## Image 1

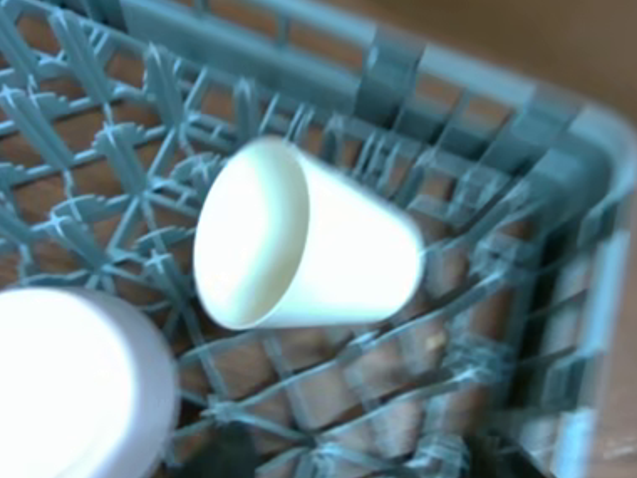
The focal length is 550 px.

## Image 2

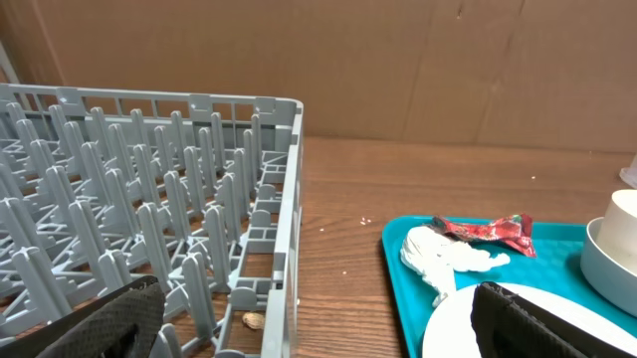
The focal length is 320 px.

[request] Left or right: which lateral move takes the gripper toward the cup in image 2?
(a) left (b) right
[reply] b
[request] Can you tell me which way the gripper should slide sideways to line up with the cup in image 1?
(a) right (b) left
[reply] b
